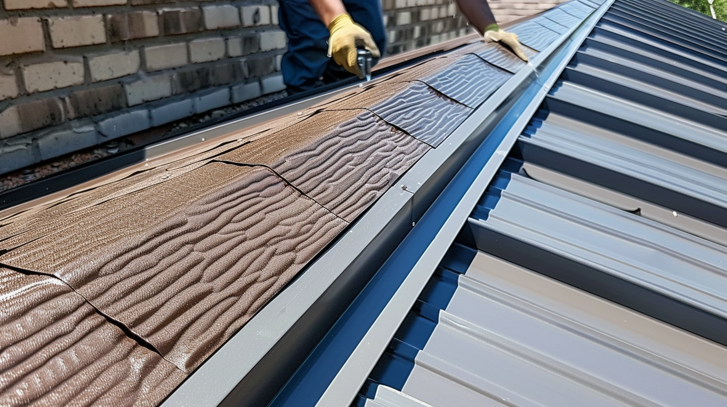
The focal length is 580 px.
Width across the yellow work glove at (x=349, y=43), please. [metres] Number only.

0.12

Estimate how far from the lens the brick at (x=95, y=101) is. [metres] Number only.

1.79

What is the true 3D distance from the brick at (x=95, y=101) to the yellow work glove at (x=349, y=43) (metres)? Number only.

0.84

Before I go further, how long is the brick at (x=95, y=101) (metres)? Number only.

0.19

